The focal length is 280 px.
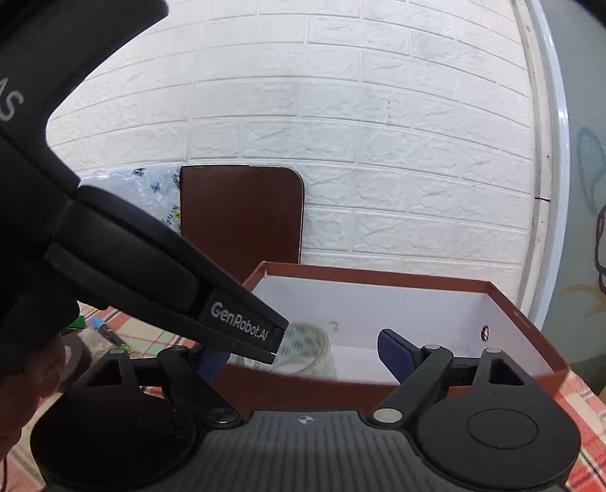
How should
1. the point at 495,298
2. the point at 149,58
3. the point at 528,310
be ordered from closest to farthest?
the point at 495,298 → the point at 149,58 → the point at 528,310

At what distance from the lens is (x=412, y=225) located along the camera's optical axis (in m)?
0.465

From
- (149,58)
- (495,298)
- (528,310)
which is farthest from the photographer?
(528,310)

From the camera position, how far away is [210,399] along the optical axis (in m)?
0.061

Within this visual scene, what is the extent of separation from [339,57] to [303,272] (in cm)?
38.7

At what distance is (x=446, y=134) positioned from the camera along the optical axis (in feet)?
1.382

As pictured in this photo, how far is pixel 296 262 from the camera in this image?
46.0 cm

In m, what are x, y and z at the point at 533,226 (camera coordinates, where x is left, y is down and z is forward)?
(-0.480, -0.084, 0.448)

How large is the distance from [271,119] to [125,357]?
17.64 inches

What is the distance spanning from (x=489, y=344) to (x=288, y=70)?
517 mm

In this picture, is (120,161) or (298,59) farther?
(120,161)

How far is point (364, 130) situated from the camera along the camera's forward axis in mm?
428

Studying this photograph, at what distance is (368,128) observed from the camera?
426mm

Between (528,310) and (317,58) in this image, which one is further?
(528,310)

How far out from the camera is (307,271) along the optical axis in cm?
32.6

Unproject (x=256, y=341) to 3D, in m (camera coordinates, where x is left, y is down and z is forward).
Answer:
(0.016, 0.024, 0.085)

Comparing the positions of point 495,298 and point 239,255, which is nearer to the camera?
point 495,298

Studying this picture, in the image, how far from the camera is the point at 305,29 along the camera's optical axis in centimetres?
38.0

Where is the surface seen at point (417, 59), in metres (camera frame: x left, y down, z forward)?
(-0.204, -0.381, 0.387)

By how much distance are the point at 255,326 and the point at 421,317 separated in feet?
0.953

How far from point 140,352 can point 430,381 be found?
1.176 ft

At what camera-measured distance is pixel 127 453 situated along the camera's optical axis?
37 mm

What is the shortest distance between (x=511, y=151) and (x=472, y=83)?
15.4 cm
